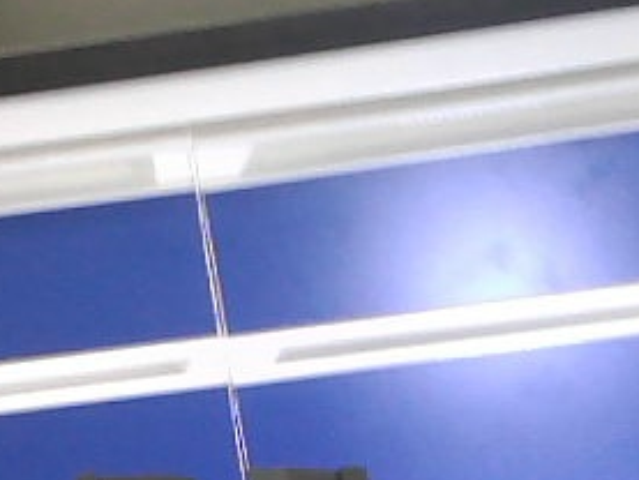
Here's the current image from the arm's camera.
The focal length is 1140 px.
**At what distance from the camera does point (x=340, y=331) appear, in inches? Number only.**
26.3

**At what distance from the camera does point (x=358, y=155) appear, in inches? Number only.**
23.4

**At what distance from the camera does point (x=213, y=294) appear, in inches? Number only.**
25.1

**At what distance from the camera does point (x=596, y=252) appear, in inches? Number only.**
25.8

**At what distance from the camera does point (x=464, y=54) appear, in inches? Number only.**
21.7

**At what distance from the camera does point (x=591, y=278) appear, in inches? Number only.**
26.2

